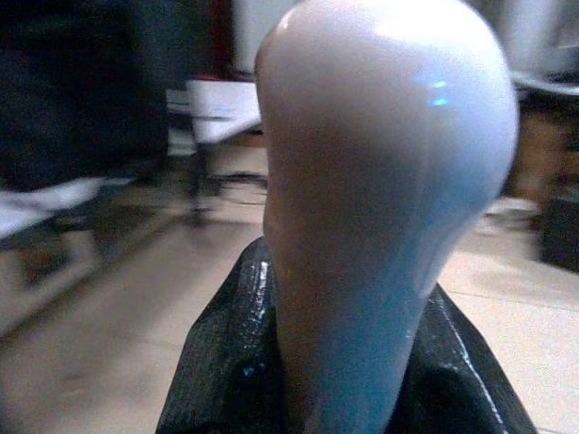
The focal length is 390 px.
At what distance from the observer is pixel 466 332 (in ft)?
0.199

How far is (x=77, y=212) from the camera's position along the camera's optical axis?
1.571 feet

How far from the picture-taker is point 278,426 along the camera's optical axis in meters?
0.058

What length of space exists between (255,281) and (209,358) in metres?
0.014

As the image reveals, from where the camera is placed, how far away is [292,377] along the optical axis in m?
0.058

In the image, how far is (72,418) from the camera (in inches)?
34.48

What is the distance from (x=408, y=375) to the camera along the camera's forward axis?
0.186 ft

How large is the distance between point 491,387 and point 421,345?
0.036 ft

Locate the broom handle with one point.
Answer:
(382, 178)

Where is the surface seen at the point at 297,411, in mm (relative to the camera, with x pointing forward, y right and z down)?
(60, 1, 31)

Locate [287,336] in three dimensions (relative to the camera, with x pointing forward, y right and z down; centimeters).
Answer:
(5.7, 0.0, 1.8)

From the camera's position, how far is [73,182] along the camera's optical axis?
0.532m

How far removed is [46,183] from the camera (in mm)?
510
